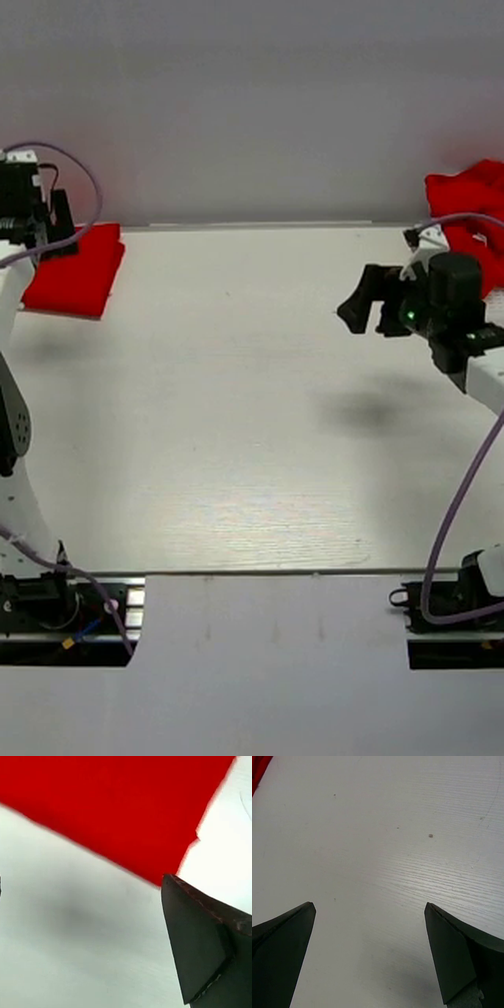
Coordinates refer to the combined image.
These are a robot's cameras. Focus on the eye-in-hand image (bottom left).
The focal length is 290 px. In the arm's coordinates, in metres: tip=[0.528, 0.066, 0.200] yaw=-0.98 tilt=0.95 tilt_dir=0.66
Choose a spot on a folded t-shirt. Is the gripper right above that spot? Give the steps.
Folded t-shirt: pixel (117, 771)
Going straight down, the gripper lands at: (101, 871)
Gap right in the picture ≈ 0.019 m
Gap up in the picture ≈ 0.116 m
Picture right, in the arm's axes = (cos(yaw), sin(yaw)) = (cos(-0.98), sin(-0.98)) = (0.557, -0.830)
Picture up, in the arm's axes = (-sin(yaw), cos(yaw)) = (0.830, 0.557)
Move = gap right × picture right + gap up × picture up = 0.019 × (0.557, -0.830) + 0.116 × (0.830, 0.557) = (0.107, 0.049) m
New position = tip + move = (0.528, 0.066) + (0.107, 0.049) = (0.635, 0.115) m
Length of the move = √(0.107² + 0.049²) = 0.118 m
Lined up (within 0.02 m)? 0.118 ≥ 0.02, so no
